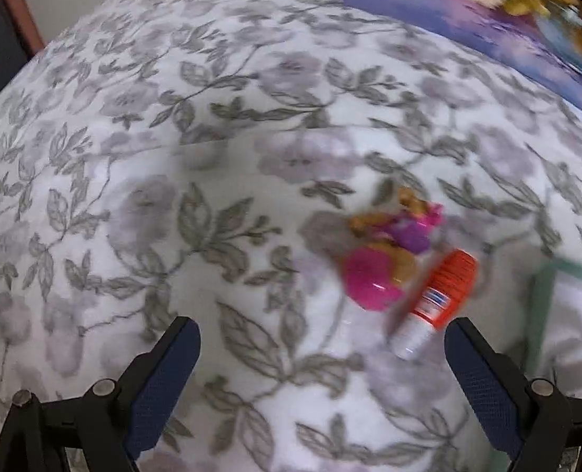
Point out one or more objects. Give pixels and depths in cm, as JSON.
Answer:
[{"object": "pink toy", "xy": [377, 275], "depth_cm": 16.6}, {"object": "orange glue stick", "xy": [435, 299], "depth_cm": 17.2}, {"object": "flowered cloth", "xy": [121, 207], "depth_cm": 23.3}]

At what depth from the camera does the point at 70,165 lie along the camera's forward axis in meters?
0.257

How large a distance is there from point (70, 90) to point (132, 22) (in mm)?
151

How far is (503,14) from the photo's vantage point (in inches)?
9.37

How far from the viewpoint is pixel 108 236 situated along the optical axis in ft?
0.733

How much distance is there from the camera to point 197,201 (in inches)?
9.05

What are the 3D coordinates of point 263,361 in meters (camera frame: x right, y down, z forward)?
(-0.018, 0.075, 0.184)

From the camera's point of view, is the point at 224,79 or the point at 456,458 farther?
the point at 224,79

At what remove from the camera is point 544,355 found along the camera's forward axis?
0.162 m

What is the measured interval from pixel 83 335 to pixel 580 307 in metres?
0.375

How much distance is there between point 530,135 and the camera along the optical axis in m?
0.237

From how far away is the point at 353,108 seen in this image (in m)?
0.257

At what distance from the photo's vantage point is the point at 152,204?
231 millimetres

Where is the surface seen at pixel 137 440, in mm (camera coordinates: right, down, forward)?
(-40, 51, 63)

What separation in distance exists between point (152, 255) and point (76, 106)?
23.9cm

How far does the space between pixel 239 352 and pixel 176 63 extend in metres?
0.300

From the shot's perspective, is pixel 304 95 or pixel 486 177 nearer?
pixel 486 177

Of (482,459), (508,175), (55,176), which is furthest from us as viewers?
(55,176)
